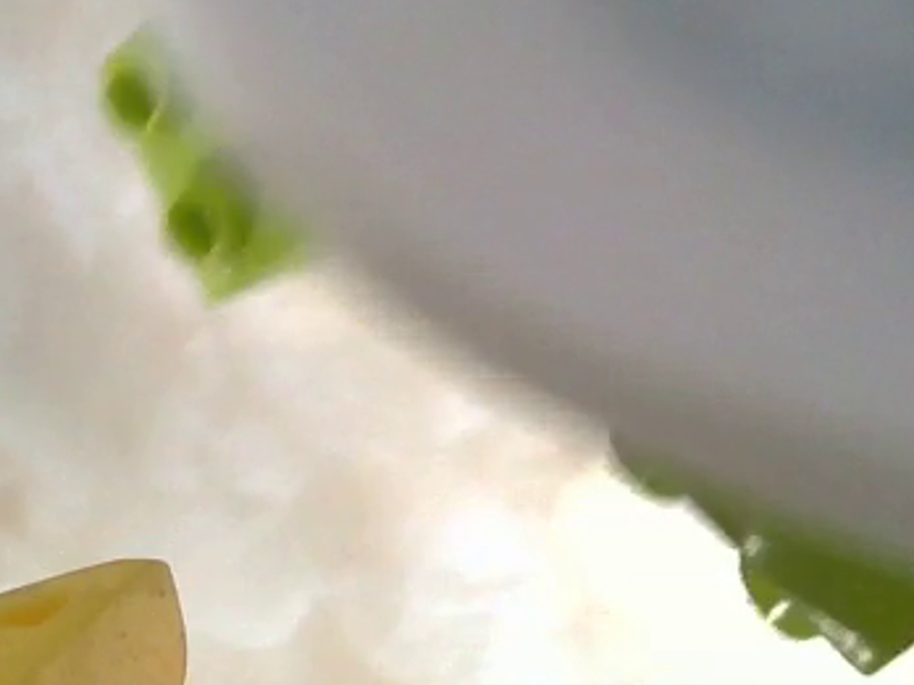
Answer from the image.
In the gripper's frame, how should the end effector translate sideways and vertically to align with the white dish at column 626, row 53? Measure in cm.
0.8 cm right, 4.1 cm up

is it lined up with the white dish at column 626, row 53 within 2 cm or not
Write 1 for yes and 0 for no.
0

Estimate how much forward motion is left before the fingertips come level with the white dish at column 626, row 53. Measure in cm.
Around 3.8 cm

